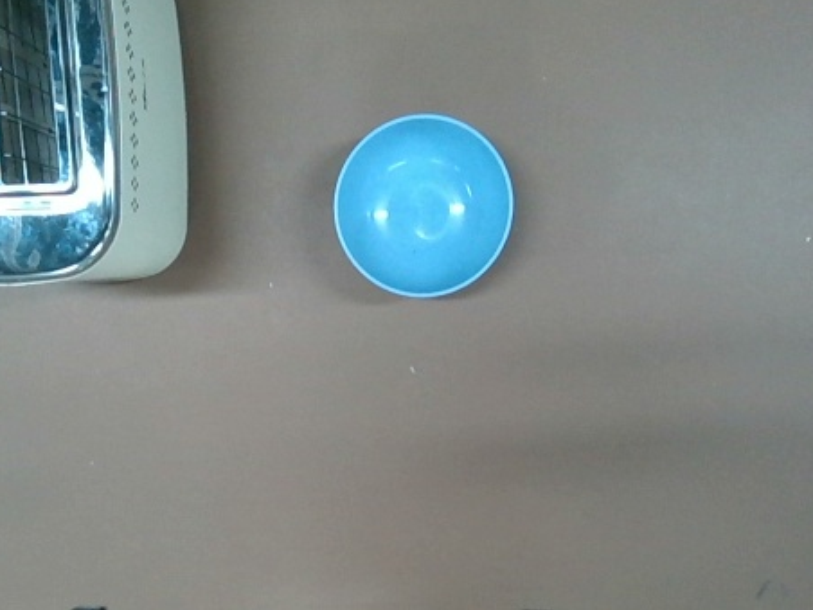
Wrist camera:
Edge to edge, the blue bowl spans 13.8 centimetres.
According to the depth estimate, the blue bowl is 56.5 centimetres from the camera.
